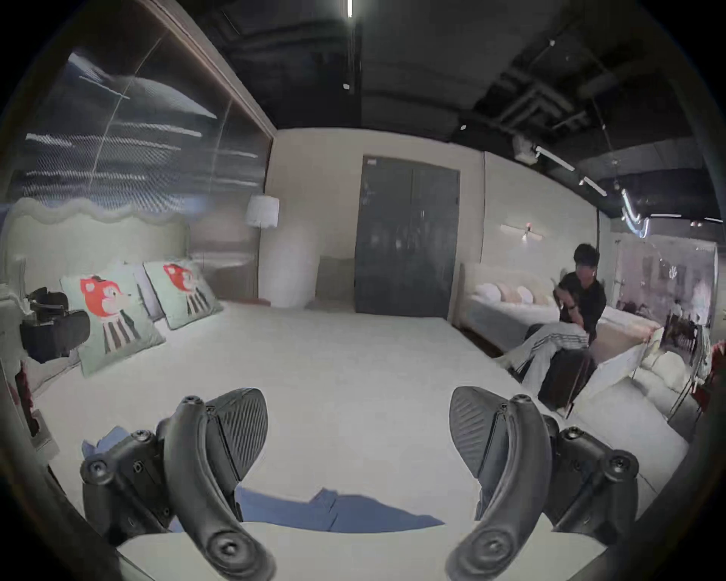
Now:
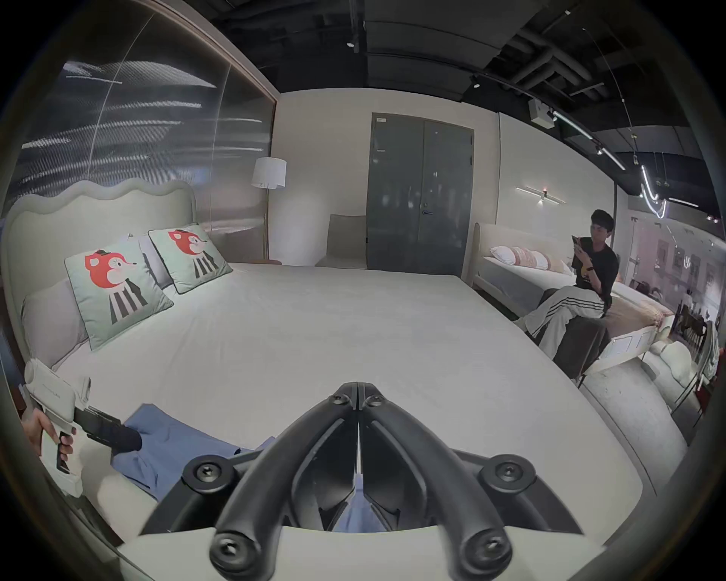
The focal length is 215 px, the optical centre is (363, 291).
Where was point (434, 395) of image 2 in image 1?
[419, 441]
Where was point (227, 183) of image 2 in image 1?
[221, 217]
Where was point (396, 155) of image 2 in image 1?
[385, 197]
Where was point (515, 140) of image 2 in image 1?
[499, 179]
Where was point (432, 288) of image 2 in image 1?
[418, 333]
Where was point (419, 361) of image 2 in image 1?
[405, 408]
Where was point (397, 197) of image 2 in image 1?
[385, 237]
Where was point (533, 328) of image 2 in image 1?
[518, 363]
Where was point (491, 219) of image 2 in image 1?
[476, 258]
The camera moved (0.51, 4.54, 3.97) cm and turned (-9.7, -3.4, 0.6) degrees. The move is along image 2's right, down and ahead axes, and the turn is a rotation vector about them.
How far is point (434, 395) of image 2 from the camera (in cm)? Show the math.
Match in image 1: (419, 441)
Lens distortion: too large to triangulate
Depth by eye ≈ 40.0 cm
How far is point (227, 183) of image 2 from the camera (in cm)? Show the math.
Match in image 1: (221, 217)
Lens distortion: too large to triangulate
Depth by eye ≈ 172.5 cm
